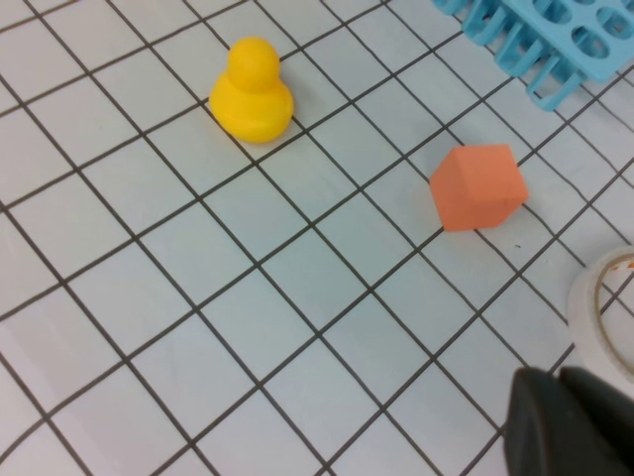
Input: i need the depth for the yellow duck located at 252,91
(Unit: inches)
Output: approx. 13.2 in
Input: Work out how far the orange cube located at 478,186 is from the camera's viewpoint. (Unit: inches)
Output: approx. 13.0 in
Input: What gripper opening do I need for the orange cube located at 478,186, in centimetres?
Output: approx. 5.1 cm
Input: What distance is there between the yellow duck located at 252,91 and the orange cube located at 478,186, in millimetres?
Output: approx. 137 mm
